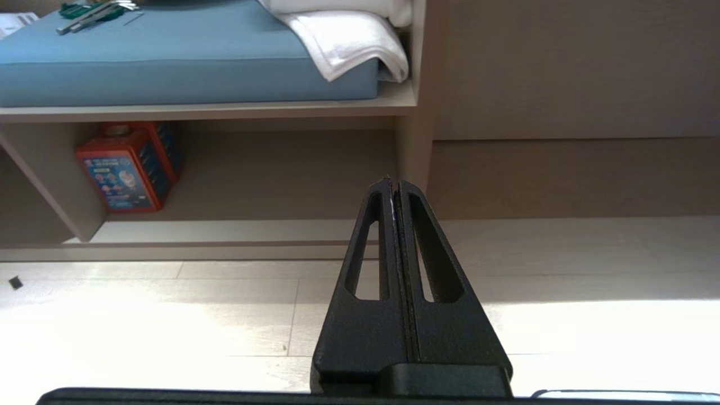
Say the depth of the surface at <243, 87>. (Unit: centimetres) The camera sees the surface at <243, 87> at a depth of 66.1 centimetres.
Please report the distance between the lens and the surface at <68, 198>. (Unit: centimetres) The camera sees the surface at <68, 198> at a depth of 84.7 centimetres.
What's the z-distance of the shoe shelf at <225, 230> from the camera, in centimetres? The shoe shelf at <225, 230> is at a depth of 92.6 centimetres.
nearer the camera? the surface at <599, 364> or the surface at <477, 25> Looking at the surface at <599, 364> and the surface at <477, 25>, the camera sits closer to the surface at <599, 364>.
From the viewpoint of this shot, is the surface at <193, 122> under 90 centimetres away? no
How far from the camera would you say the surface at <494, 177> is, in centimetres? From the lens, the surface at <494, 177> is about 113.5 centimetres away.
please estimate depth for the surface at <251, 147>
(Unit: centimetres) The distance between the lens and the surface at <251, 147> is 116.2 centimetres.
